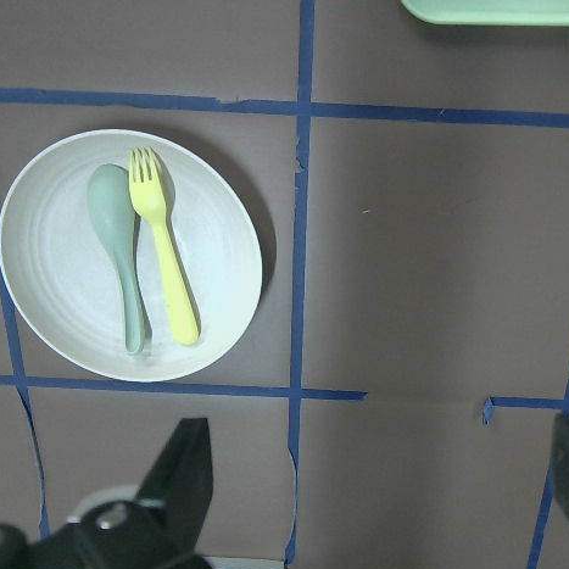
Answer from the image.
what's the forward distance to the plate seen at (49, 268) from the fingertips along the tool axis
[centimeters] 28.7 cm in the pointing direction.
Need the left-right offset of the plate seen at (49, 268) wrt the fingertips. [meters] About 0.245 m left, I think.
